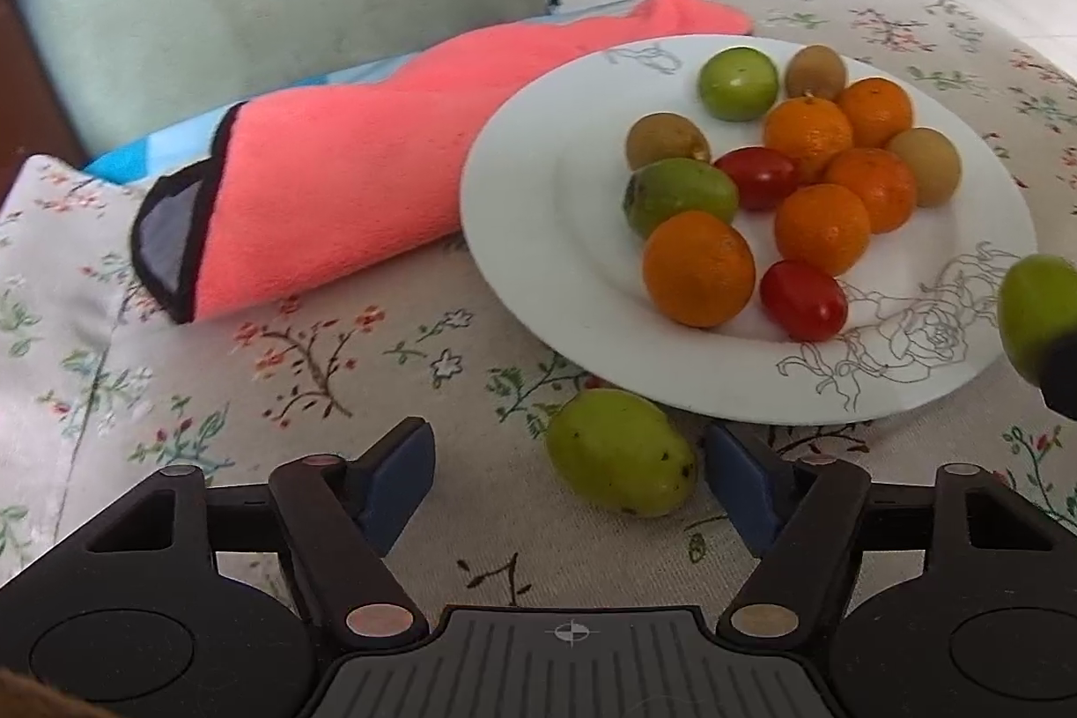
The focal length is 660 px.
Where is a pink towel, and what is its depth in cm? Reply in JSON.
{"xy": [344, 199], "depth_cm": 21.9}
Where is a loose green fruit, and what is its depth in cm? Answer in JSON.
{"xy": [623, 464], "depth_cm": 14.3}
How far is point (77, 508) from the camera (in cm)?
15.9
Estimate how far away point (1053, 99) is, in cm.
28.2
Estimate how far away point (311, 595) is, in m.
0.066
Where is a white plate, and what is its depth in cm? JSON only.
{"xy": [537, 225], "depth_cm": 21.2}
